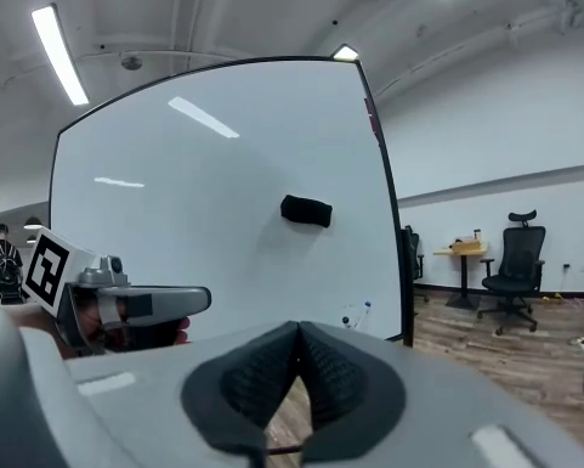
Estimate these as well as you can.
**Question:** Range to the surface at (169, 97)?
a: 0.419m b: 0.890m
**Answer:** a

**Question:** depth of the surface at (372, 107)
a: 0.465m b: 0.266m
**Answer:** a

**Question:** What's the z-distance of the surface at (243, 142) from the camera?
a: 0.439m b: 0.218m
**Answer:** a

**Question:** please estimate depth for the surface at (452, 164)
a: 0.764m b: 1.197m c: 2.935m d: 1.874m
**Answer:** d

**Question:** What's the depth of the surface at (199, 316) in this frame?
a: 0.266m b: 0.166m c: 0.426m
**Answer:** c

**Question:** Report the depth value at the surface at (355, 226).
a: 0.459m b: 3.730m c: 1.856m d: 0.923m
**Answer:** a

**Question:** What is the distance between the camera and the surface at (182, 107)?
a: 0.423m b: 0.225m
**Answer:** a

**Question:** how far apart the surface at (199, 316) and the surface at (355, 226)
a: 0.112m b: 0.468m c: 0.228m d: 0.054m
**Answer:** b

